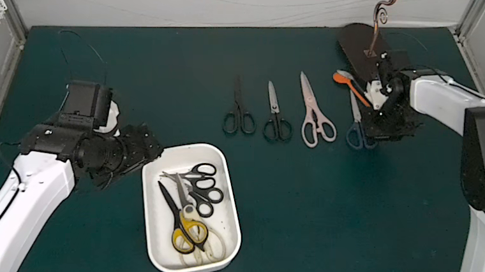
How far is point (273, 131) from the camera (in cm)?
104.0
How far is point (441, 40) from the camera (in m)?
1.23
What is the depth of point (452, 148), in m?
1.02
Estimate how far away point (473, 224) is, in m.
0.61
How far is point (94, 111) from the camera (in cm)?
66.6
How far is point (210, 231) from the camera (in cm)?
88.2
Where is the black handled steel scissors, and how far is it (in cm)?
(278, 128), 103.3 cm
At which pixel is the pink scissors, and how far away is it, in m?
(317, 126), 1.045 m
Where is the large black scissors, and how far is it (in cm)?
(241, 120), 106.1 cm
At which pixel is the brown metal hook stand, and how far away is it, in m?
(367, 48), 1.162 m
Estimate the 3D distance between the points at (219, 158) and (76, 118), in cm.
35.5
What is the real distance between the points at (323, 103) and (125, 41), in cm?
53.3
